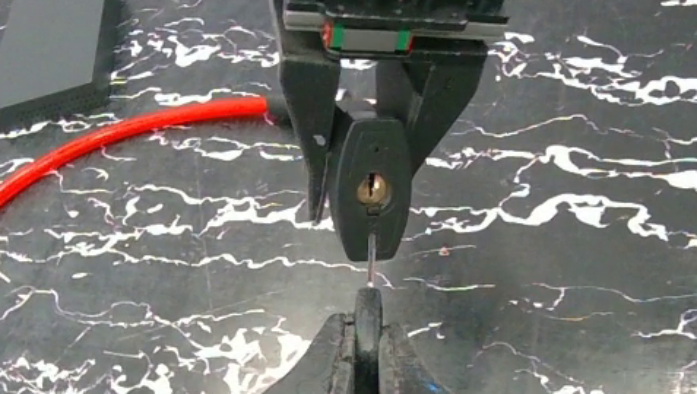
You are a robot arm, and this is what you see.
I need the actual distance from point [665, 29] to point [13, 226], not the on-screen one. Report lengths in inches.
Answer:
19.8 inches
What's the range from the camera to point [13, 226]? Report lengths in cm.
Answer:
48.6 centimeters
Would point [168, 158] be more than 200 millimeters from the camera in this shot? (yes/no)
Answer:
yes
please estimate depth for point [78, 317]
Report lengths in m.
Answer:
0.419 meters
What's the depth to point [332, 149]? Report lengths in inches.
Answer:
9.7 inches
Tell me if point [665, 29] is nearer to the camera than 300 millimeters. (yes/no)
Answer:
no
